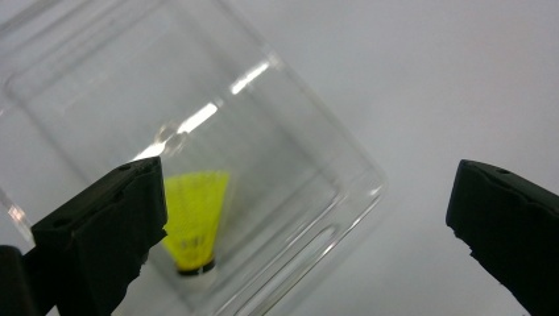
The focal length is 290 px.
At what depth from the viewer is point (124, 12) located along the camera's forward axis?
0.23 m

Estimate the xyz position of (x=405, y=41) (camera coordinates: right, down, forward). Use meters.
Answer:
(0.111, -0.103, 0.251)

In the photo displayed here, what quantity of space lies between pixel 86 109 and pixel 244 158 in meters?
0.13

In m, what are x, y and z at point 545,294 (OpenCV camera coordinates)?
(0.059, 0.030, 0.063)

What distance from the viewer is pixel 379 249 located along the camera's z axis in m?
0.23

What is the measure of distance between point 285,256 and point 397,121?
0.473 ft

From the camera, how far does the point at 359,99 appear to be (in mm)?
241

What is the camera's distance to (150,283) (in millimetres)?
213

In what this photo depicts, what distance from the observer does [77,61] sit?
228 mm

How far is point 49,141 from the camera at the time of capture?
21.9cm

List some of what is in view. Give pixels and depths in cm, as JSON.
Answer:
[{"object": "yellow shuttlecock", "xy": [194, 220], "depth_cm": 19.2}]

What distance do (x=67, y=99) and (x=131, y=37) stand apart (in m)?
0.07

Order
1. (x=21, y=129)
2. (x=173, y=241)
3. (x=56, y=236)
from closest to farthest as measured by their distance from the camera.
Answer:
(x=56, y=236), (x=173, y=241), (x=21, y=129)

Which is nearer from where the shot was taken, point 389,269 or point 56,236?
point 56,236

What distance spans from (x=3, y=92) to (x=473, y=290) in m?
0.40

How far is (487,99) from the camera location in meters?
0.25

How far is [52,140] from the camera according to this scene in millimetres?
220

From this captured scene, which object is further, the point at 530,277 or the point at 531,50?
the point at 531,50
